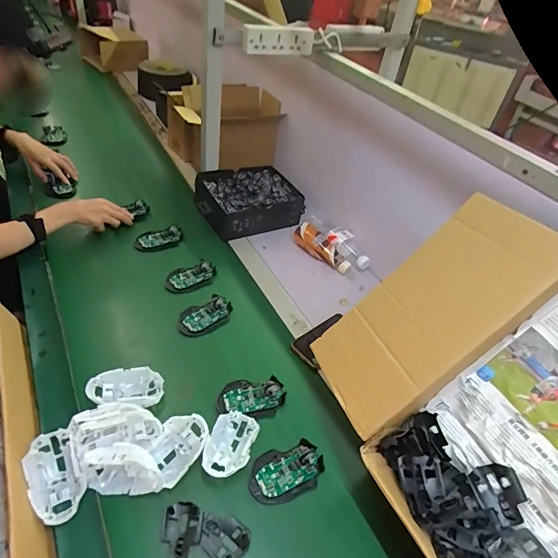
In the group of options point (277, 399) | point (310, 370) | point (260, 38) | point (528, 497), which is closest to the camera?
point (528, 497)

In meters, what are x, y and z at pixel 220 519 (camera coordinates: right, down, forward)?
(-0.079, 0.325, 0.539)

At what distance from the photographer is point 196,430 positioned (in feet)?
1.947

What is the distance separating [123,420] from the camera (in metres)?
0.574

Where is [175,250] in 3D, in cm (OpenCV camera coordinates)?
(-24.5, -6.8, 94.3)

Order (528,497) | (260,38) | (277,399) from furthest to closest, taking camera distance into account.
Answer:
(260,38)
(277,399)
(528,497)

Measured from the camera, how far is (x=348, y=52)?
3.281ft

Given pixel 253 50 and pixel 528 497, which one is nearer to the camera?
pixel 528 497

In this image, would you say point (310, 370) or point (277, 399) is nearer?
point (277, 399)

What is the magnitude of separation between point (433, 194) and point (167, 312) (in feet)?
2.995

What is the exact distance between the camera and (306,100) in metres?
1.124

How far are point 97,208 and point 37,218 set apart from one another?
12.1 centimetres

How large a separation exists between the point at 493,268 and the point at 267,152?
837 mm

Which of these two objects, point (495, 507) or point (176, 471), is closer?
point (495, 507)

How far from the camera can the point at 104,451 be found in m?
0.539

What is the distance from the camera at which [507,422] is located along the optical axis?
0.503 metres

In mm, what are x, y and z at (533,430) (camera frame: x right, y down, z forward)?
(310, 185, 487)

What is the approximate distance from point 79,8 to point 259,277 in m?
1.799

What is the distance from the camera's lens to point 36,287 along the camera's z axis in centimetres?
80.1

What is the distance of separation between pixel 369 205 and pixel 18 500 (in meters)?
1.211

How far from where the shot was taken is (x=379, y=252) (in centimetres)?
139.5

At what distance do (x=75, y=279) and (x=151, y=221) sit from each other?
251 mm

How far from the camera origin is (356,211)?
4.662ft
